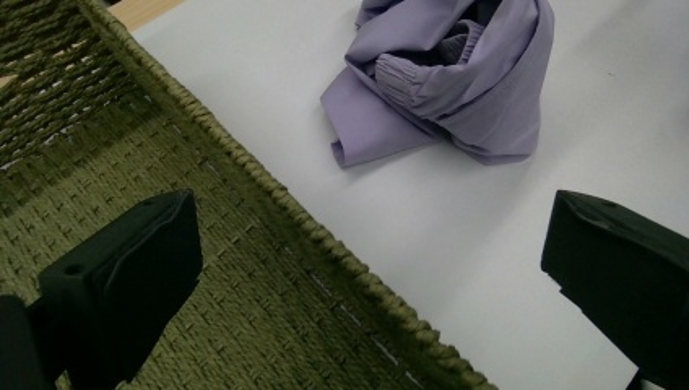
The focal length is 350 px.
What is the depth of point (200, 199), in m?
0.262
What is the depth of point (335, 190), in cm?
26.1
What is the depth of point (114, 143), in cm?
29.1
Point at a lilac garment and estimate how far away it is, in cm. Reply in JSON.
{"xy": [441, 77], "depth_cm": 18.5}
